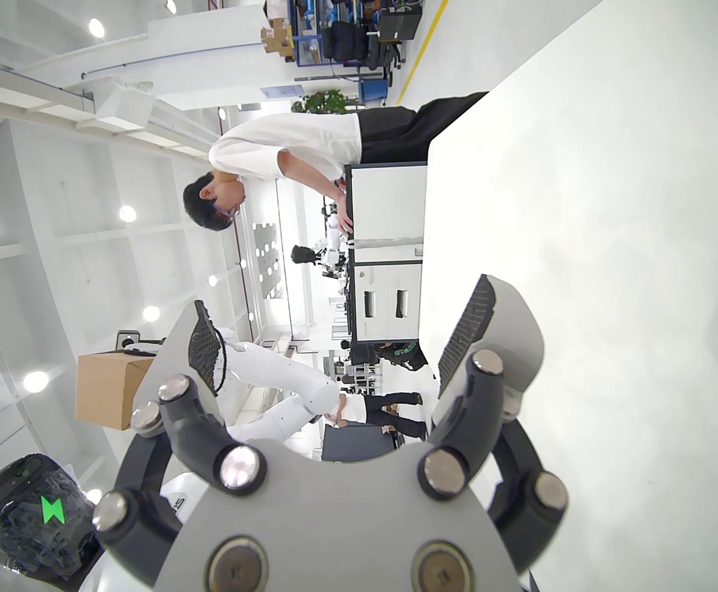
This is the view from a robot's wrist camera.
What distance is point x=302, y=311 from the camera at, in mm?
7594
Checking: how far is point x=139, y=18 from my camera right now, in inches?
176.0
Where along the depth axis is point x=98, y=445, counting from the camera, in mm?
5628
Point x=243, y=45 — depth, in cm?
486.5
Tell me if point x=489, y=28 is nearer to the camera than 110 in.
yes
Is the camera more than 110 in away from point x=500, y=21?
no
